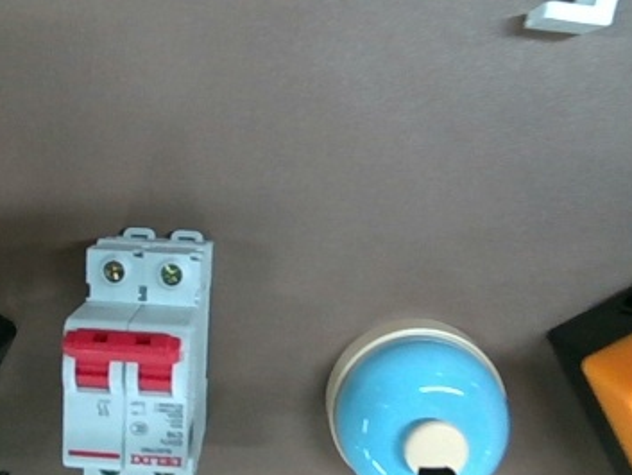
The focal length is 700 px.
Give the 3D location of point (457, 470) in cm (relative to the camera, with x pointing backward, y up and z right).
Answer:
(-22.3, -7.3, 4.4)

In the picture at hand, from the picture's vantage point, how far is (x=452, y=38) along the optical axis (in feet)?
0.805

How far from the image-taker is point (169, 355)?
18.5cm

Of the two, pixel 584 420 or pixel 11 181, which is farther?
pixel 584 420

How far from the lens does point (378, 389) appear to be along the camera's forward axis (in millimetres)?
231

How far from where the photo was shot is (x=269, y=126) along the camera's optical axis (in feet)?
0.810

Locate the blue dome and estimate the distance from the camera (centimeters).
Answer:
(419, 407), 22.5 centimeters

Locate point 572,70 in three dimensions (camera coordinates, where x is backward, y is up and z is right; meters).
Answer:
(-0.250, 0.059, 0.089)

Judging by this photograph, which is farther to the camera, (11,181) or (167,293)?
(11,181)

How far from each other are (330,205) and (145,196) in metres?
0.067

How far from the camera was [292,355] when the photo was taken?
26.0 centimetres

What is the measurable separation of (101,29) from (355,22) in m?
0.089

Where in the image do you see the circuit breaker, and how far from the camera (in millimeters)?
(136, 380), 189 millimeters

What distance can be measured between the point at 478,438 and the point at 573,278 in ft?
0.238

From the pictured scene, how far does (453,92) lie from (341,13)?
4.8 cm

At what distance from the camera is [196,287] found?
21.2 cm

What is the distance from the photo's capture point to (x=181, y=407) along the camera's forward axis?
0.193 metres

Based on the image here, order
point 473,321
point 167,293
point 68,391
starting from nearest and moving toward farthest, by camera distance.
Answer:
point 68,391 < point 167,293 < point 473,321

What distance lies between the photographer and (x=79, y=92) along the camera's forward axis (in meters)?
0.241
